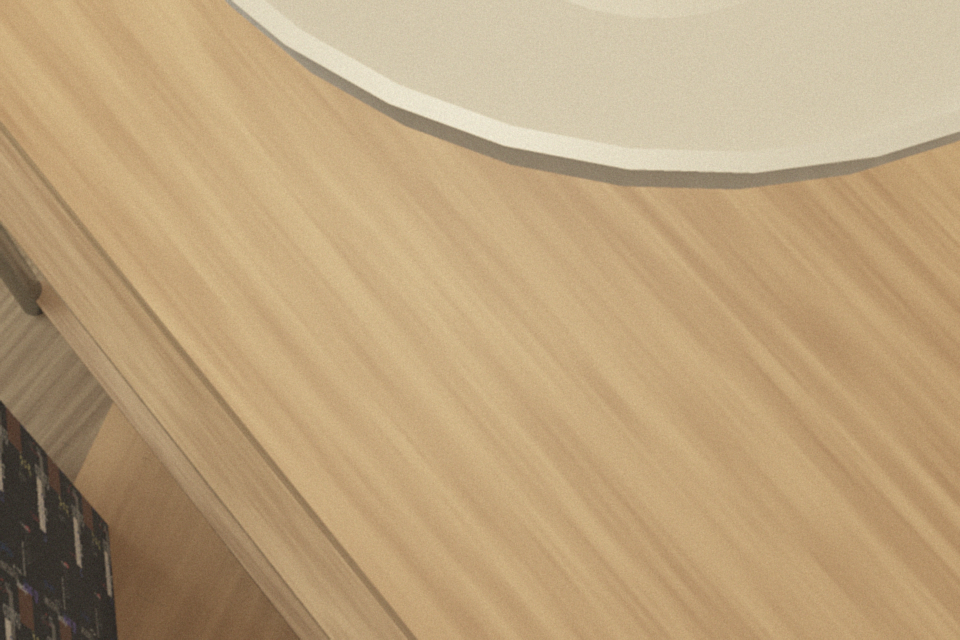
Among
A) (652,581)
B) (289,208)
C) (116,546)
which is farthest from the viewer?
(116,546)

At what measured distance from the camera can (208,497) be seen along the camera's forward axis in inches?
31.92

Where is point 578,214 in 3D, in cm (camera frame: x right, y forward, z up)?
(1.7, 30.6, 1.8)

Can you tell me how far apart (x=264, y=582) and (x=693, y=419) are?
53.0cm

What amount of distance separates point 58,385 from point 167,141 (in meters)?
0.56

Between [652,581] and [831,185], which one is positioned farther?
[831,185]

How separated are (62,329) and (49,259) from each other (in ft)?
0.88

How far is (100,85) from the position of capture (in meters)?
0.31

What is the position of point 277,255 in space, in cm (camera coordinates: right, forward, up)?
(-3.4, 30.3, 1.1)

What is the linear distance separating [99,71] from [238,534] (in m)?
0.51

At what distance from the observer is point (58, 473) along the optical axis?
2.372 feet

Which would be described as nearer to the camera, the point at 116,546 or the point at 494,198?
the point at 494,198

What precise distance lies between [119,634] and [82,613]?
0.08 meters

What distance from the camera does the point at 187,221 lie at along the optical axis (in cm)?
30.5

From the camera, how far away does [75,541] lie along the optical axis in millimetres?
738

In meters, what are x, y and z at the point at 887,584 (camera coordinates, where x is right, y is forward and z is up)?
(0.064, 0.285, -0.041)

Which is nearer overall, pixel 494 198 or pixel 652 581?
pixel 652 581

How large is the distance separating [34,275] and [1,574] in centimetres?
25.6

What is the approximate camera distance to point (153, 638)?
2.646 feet

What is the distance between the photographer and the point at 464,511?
0.29m

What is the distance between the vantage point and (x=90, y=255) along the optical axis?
57.6 centimetres

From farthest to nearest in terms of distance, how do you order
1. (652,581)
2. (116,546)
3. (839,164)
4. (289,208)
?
(116,546)
(289,208)
(652,581)
(839,164)

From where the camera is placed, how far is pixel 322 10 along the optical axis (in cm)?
28.7
